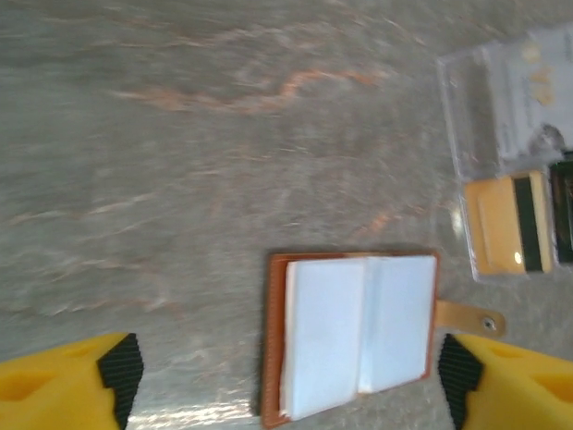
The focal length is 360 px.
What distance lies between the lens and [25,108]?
0.15m

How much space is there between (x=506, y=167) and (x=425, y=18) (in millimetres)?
135

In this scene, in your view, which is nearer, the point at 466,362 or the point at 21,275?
the point at 466,362

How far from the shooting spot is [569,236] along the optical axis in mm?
299

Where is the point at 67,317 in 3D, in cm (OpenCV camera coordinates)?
(-9.9, 4.6, 16.2)

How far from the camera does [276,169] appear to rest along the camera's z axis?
0.21m

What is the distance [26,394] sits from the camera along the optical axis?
70 millimetres

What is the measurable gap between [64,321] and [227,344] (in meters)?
0.08

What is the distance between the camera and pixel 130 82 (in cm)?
17.0

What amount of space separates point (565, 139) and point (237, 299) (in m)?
0.26

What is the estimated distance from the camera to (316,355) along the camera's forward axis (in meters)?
0.23

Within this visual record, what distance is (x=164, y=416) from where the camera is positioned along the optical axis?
0.619 ft

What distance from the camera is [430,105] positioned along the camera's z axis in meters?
0.28

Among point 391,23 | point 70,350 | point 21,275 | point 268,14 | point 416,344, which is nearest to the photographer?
point 70,350

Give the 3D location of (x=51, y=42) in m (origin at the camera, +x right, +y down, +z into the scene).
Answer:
(-0.100, -0.073, 0.153)

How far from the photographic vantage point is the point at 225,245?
0.20m

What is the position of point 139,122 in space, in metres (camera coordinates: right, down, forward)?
(-0.071, -0.044, 0.173)

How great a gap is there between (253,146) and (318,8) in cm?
9.8

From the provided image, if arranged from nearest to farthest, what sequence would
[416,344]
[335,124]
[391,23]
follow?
[335,124] → [391,23] → [416,344]

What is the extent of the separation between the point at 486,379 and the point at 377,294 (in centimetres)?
18.3

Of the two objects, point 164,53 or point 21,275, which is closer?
point 21,275

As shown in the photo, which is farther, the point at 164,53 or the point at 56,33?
the point at 164,53

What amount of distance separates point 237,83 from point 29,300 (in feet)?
0.47
